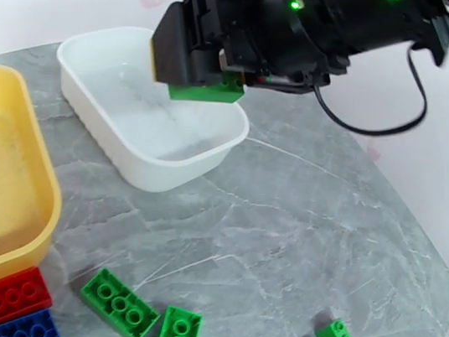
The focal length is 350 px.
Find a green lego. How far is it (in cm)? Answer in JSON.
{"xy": [206, 93], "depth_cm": 23.3}
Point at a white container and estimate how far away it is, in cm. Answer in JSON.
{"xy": [135, 121], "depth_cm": 42.5}
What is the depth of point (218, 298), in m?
0.338
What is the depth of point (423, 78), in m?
0.503
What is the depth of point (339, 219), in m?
0.461
